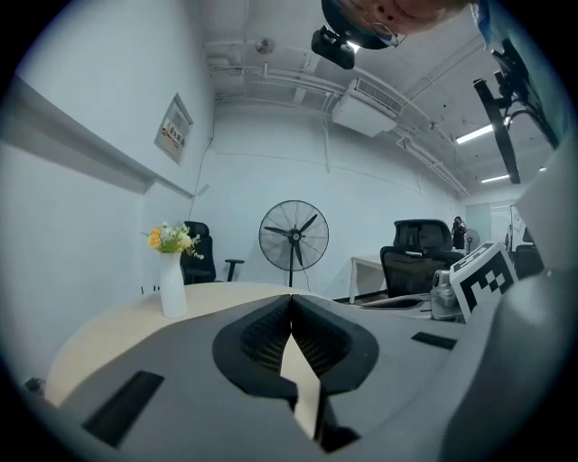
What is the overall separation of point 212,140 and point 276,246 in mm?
1810

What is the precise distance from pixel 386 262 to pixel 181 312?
3.657 ft

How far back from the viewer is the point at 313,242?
5.184 ft

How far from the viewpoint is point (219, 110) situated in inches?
64.84

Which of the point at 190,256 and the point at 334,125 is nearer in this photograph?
the point at 190,256

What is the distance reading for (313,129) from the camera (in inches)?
78.34

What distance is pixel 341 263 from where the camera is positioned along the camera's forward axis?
2012 millimetres

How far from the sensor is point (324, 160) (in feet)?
6.635

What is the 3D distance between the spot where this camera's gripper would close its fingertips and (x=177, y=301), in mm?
538

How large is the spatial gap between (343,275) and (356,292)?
42.6 centimetres

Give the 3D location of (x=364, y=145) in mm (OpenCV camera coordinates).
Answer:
(1472, -1598, 2193)

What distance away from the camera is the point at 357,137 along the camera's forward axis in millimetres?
2161

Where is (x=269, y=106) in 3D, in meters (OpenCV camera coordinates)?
(-0.307, -2.057, 1.822)

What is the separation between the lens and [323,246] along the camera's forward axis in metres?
1.565

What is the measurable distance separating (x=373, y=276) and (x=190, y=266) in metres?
2.708

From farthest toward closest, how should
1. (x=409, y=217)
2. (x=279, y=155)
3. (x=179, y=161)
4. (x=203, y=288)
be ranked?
(x=409, y=217) > (x=279, y=155) > (x=179, y=161) > (x=203, y=288)

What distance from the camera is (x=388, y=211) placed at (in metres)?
2.264

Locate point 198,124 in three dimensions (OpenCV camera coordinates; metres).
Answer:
(-1.094, -1.277, 1.241)

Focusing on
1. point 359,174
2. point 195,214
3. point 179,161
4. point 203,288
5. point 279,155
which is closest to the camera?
point 203,288

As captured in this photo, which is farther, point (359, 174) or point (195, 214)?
point (359, 174)

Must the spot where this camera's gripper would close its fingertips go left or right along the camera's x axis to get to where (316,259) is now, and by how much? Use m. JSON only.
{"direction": "right", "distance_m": 0.325}

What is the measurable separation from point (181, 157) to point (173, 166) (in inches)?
7.74

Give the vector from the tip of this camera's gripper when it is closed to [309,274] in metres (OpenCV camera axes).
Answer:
(0.301, 0.620, 1.792)

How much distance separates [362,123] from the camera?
1.769m

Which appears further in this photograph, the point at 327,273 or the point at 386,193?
the point at 386,193

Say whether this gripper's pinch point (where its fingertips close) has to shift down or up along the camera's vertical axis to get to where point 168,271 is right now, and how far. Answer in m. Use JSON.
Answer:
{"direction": "down", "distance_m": 0.097}

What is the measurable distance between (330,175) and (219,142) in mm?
1781
